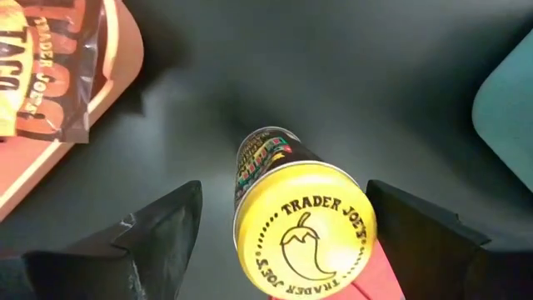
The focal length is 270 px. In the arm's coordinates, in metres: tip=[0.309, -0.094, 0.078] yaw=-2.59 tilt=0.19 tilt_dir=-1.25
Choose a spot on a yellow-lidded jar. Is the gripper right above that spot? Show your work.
Yellow-lidded jar: pixel (304, 229)
Going straight down, the gripper lands at: (293, 193)
Offset right in the picture ≈ 0.000 m
Offset up in the picture ≈ -0.004 m
Picture right, in the arm's axes = (cos(yaw), sin(yaw)) = (cos(-2.59), sin(-2.59)) = (-0.852, -0.524)
Picture up, in the arm's axes = (-sin(yaw), cos(yaw)) = (0.524, -0.852)
Move = offset right × picture right + offset up × picture up = 0.000 × (-0.852, -0.524) + (-0.004) × (0.524, -0.852) = (-0.002, 0.003) m
New position = tip + move = (0.309, -0.094) + (-0.002, 0.003) = (0.307, -0.091) m
Length of the move = √((-0.002)² + 0.003²) = 0.004 m
Lined up (within 0.02 m)? 0.004 < 0.02, so yes
